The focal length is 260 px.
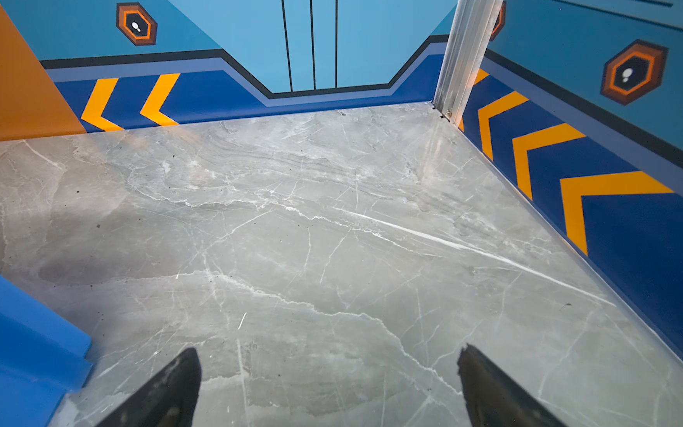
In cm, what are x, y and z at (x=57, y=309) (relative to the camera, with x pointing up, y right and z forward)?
(-6.7, -21.2, 18.6)

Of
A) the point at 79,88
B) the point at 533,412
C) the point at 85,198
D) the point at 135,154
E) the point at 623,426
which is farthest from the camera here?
the point at 79,88

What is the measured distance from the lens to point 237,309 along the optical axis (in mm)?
191

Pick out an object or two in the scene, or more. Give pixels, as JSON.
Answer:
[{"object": "bin", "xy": [6, 328]}]

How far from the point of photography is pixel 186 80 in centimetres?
36.9

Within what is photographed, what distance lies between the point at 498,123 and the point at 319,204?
29.4 centimetres

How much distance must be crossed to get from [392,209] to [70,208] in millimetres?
330

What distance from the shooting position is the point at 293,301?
198 millimetres

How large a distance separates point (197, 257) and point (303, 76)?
302 millimetres

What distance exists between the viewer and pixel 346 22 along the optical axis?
1.196 feet

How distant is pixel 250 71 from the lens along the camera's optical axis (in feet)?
1.244

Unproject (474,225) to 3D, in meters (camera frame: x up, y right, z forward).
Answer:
(-0.011, 0.126, 0.253)

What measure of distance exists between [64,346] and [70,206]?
0.181 metres

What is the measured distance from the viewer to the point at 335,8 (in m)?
0.352

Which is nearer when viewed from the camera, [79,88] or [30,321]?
[30,321]

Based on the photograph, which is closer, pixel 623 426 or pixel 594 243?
pixel 623 426

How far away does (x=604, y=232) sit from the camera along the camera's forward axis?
273 mm

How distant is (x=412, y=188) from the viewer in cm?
28.8
